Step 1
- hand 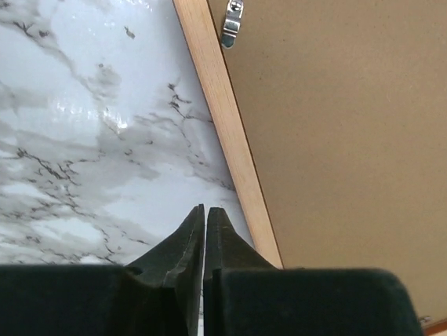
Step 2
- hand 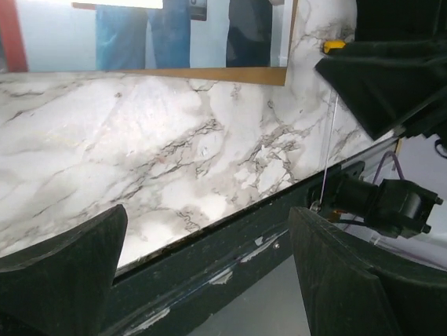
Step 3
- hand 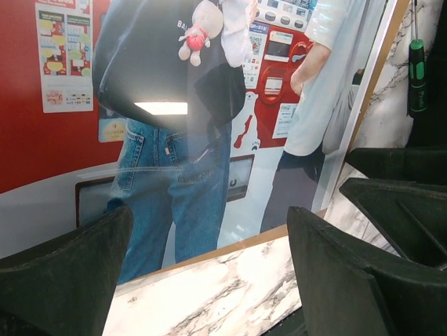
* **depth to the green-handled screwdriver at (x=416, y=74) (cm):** 30.4
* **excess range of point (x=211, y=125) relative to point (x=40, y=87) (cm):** 5.7
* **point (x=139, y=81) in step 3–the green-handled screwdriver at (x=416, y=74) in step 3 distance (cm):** 29.2
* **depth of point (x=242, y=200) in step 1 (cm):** 19.0
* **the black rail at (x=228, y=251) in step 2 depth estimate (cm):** 38.3
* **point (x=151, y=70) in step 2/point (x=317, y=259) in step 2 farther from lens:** point (x=151, y=70) in step 2
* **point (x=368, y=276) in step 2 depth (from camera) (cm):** 7.1
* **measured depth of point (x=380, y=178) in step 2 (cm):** 72.3
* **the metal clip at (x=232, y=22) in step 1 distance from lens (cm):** 15.1
